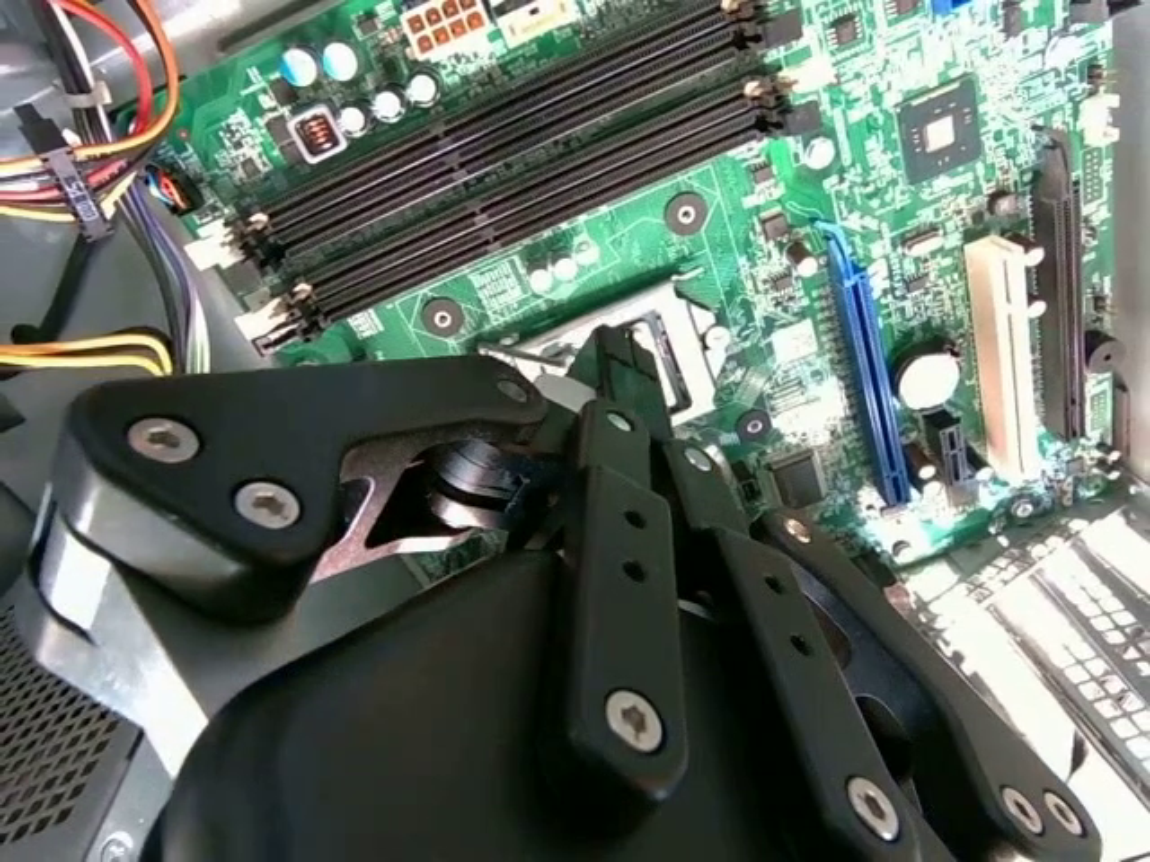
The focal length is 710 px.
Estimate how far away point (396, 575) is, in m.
0.248
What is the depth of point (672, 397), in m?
0.218
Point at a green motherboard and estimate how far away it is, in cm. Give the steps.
Location: (840, 205)
Edges: (229, 282), (1111, 282)
Span in pixels = 1111 - 229 = 882 px
Physical span: about 25.4 cm
Depth = focal length * physical span / span in pixels = 710 * 25.4 / 882 = 20.4 cm
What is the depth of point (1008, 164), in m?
0.197
